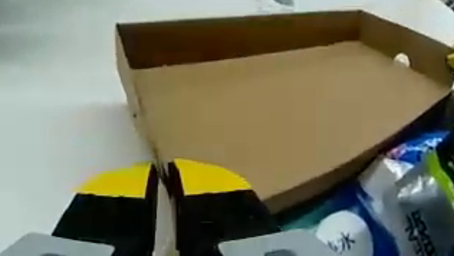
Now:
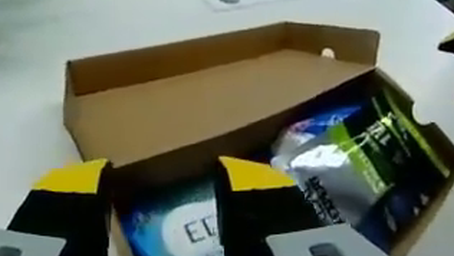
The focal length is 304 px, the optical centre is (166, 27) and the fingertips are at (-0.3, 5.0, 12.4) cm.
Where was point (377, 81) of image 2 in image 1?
[453, 104]
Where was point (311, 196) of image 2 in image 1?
[412, 231]
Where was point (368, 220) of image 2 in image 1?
[453, 254]
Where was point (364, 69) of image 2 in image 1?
[443, 90]
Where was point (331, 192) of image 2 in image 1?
[429, 226]
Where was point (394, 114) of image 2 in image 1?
out of view
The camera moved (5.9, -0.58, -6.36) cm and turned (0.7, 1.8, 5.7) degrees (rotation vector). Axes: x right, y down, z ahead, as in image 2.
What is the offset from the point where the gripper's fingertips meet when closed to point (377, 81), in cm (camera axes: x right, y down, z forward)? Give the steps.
In image 1: (453, 104)
Lens distortion: too large to triangulate
Depth by eye: about 25.8 cm
Right of the camera: about 22.0 cm
Down from the camera: about 5.6 cm
Offset = (right, down, depth) - fingertips = (22.0, 5.6, 25.8) - (-0.3, 5.0, 12.4) = (22.3, 0.6, 13.4) cm
Between the fingers? no
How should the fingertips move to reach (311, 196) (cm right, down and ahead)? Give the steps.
In image 1: (412, 231)
Lens distortion: too large to triangulate
Depth by eye: about 17.3 cm
Right of the camera: about 10.3 cm
Down from the camera: about 11.9 cm
Offset = (right, down, depth) - fingertips = (10.3, 11.9, 17.3) - (-0.3, 5.0, 12.4) = (10.6, 6.9, 4.9) cm
Between the fingers? no
